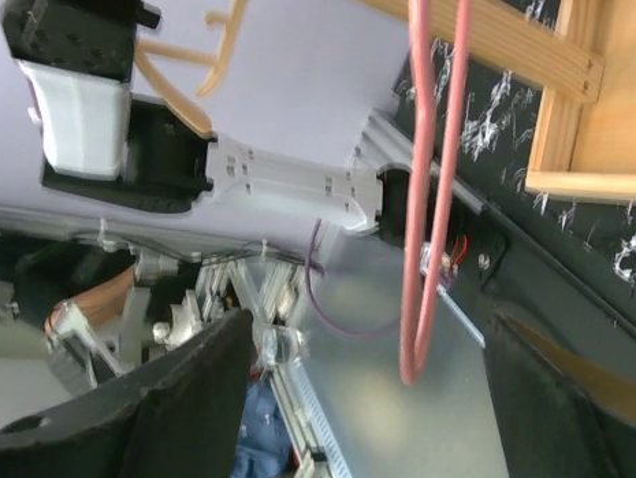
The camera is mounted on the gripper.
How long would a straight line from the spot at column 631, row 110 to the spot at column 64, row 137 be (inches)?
19.2 inches
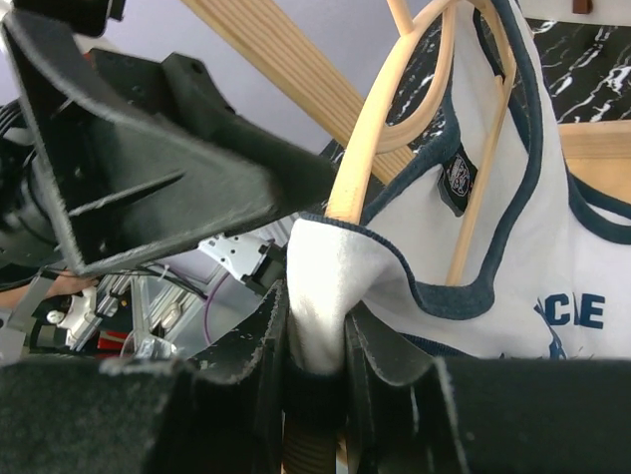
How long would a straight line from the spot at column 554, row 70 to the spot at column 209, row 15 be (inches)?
18.8 inches
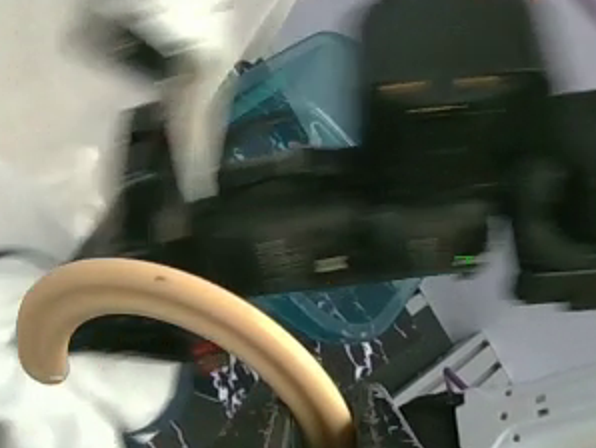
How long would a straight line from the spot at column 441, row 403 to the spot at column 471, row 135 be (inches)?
14.4 inches
